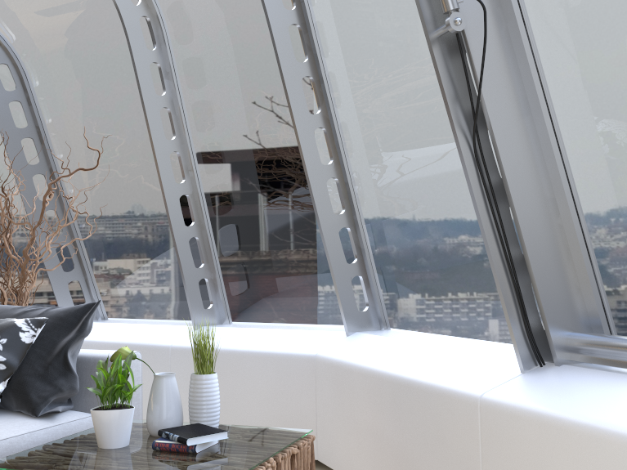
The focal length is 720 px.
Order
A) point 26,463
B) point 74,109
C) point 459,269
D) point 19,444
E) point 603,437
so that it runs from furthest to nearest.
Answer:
1. point 74,109
2. point 459,269
3. point 19,444
4. point 26,463
5. point 603,437

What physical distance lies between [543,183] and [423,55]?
902mm

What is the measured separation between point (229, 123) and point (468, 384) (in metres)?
2.55

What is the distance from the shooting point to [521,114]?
2.65 meters

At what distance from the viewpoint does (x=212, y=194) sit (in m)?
4.90

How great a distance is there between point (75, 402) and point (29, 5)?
3.03m

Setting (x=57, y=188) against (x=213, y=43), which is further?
(x=57, y=188)

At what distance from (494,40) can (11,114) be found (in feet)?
14.0

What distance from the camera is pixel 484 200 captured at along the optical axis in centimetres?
266

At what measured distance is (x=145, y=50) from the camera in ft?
15.3

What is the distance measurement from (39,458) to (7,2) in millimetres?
3804

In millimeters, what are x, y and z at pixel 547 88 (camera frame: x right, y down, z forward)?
(843, -528, 2616)

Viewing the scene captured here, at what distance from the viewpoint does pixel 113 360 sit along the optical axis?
3034 millimetres

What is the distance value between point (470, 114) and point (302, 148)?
152 cm

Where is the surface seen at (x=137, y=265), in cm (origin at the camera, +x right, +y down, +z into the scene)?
(-134, 23, 552)

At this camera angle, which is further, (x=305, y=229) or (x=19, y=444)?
(x=305, y=229)

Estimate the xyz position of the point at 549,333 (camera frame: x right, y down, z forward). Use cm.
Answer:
(85, 35, 264)

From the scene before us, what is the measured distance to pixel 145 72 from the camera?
183 inches

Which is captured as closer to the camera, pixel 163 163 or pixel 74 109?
pixel 163 163

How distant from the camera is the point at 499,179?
270cm

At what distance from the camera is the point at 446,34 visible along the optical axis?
8.67ft

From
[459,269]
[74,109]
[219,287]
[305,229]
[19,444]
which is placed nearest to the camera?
[19,444]

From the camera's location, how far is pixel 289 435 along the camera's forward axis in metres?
2.98
